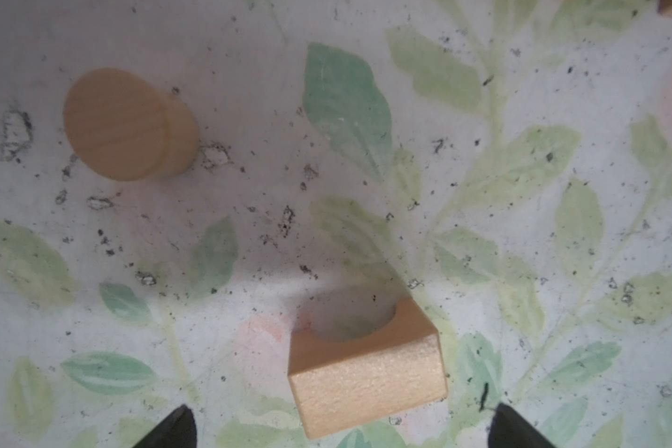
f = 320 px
**To separate the short tan cylinder located at 129,124 from the notched tan block located at 366,380 by inserting the gripper between them, on which side of the short tan cylinder located at 129,124 does it enter in the image, right or left?**
right

**Using column numbers that increase to the right, is the column of the short tan cylinder located at 129,124 the bigger number compared with the notched tan block located at 366,380?**
no

